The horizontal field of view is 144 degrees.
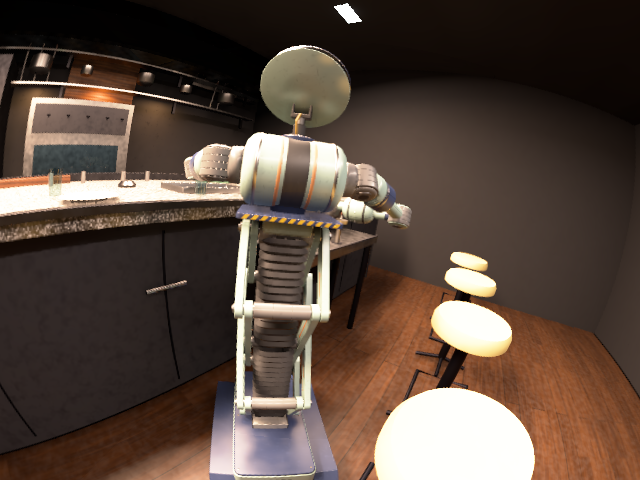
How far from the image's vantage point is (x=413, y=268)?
3.700 meters

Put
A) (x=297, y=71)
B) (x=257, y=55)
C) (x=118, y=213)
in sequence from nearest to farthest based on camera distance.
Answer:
1. (x=297, y=71)
2. (x=118, y=213)
3. (x=257, y=55)

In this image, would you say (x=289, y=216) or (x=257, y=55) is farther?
(x=257, y=55)

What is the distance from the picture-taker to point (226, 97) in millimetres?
3546

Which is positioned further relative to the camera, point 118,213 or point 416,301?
point 416,301

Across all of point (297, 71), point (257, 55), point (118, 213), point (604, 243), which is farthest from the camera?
point (257, 55)

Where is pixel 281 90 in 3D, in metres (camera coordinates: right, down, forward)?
(-0.112, -0.435, 0.645)

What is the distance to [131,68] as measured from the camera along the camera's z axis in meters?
2.363

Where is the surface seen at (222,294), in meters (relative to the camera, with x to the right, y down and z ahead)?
(-0.518, 0.289, 1.260)

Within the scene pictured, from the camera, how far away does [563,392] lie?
1165mm

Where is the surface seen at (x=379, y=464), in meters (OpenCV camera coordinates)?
(0.117, 0.443, 0.353)

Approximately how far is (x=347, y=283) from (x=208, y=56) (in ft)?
13.091

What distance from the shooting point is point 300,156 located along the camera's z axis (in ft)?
2.098

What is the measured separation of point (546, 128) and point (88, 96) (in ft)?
20.796

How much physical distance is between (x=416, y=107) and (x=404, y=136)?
518 millimetres

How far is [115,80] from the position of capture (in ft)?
7.359

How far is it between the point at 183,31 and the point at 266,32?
3.854 feet

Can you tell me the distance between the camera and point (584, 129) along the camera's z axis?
6.357 ft

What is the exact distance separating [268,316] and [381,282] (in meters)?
2.937

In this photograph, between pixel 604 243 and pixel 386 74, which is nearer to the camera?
pixel 604 243

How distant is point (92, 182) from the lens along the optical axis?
124.6 cm

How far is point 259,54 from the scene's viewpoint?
3.394 meters

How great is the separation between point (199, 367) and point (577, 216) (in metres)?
4.528
